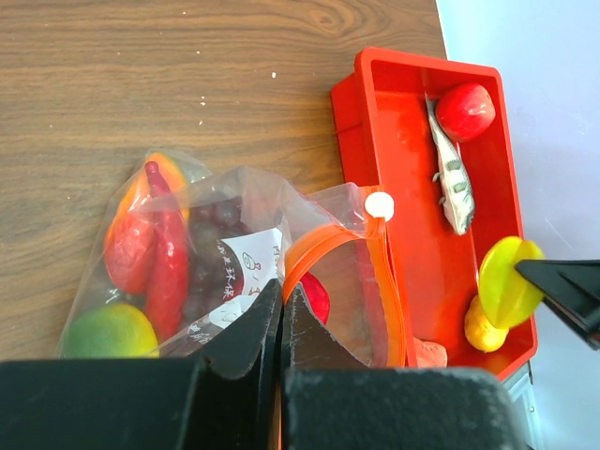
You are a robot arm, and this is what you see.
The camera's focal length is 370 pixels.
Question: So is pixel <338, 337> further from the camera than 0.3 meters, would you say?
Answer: yes

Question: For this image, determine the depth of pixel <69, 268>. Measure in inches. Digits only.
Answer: 11.4

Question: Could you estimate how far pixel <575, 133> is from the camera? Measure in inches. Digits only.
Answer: 21.2

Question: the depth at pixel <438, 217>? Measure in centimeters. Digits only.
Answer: 55.4

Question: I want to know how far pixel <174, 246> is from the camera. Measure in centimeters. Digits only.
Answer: 32.3

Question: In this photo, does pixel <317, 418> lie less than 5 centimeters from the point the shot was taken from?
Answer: yes

